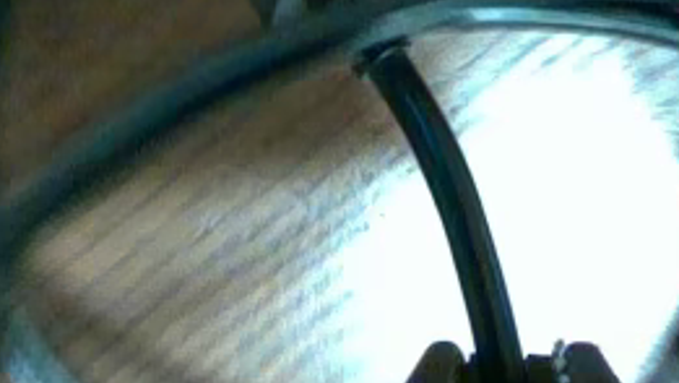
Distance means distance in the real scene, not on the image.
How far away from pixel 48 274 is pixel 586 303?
0.08 metres

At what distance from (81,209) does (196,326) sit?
0.02m

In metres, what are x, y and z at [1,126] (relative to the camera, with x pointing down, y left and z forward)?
(-0.009, 0.044, 0.124)

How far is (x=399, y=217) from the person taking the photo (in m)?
0.13

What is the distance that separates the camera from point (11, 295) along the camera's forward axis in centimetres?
13.4

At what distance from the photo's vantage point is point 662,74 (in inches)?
4.71

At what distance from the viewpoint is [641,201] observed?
0.13 metres

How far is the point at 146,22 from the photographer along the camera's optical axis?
0.12 m

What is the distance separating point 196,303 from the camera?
0.442ft

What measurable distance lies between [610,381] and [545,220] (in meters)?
0.05

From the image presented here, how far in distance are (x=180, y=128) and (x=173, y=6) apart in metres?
0.02

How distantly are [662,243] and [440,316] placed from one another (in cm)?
3.7

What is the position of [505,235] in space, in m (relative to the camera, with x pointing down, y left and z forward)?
(0.007, -0.026, 0.130)

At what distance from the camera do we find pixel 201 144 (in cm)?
12.5

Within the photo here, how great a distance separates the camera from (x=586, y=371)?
0.08 m

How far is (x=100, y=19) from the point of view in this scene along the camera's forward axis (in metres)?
0.12

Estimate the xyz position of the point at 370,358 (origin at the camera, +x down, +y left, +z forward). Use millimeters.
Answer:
(26, -6, 139)
